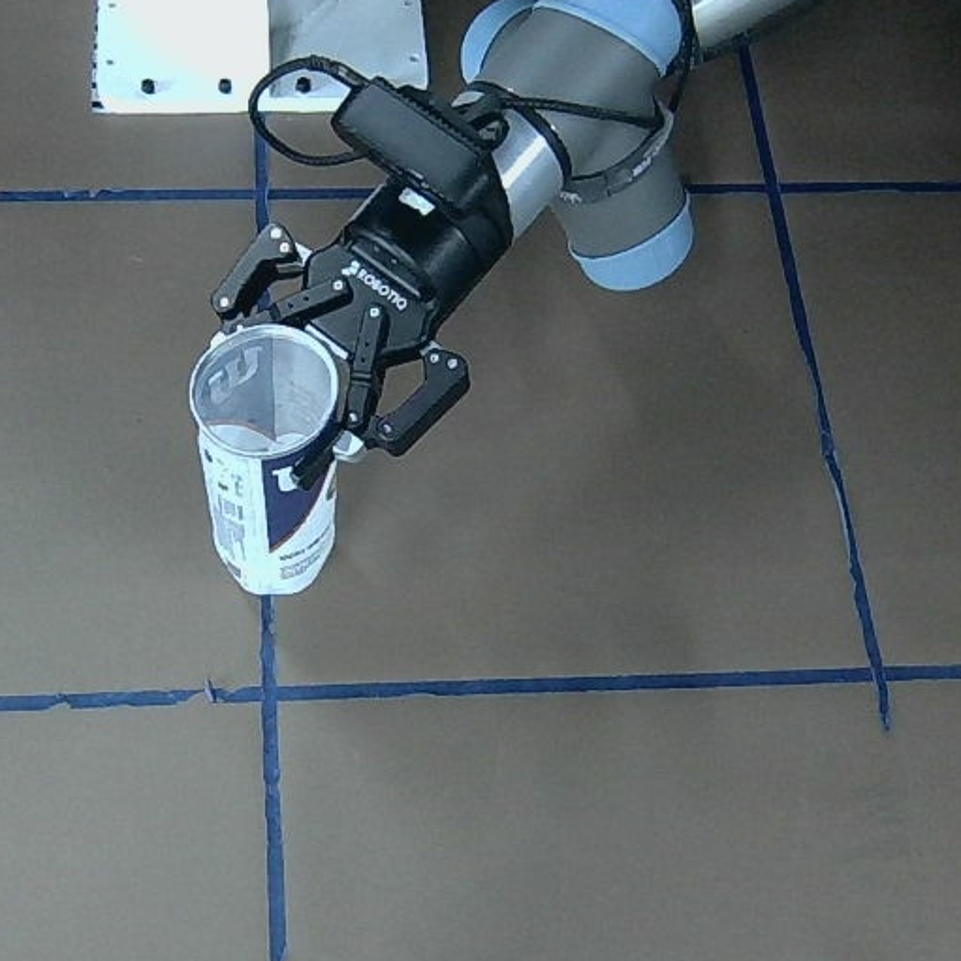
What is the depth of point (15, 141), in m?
1.010
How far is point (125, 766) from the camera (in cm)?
81.0
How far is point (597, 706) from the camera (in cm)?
84.3
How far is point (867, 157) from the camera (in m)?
1.037
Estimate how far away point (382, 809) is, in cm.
80.7
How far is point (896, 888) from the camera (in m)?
0.805
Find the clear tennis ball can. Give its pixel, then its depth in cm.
(264, 393), 73.8 cm
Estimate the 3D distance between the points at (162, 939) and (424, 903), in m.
0.158
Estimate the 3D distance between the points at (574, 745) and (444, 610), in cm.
12.1
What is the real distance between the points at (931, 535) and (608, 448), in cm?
23.1
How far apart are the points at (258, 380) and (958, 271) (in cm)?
59.8
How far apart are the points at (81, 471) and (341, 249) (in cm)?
28.5
